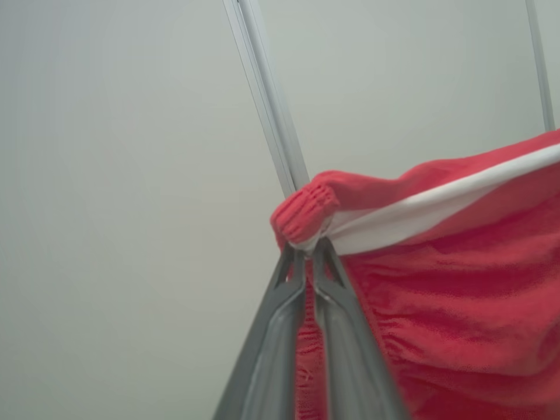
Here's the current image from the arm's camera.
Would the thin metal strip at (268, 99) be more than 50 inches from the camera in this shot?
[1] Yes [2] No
2
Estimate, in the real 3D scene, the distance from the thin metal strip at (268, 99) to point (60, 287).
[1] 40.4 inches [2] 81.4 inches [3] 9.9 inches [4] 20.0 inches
4
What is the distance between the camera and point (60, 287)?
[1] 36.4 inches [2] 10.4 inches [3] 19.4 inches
3
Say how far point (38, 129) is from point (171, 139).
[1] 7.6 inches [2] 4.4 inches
1
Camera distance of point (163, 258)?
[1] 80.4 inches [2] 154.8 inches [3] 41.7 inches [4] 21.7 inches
4
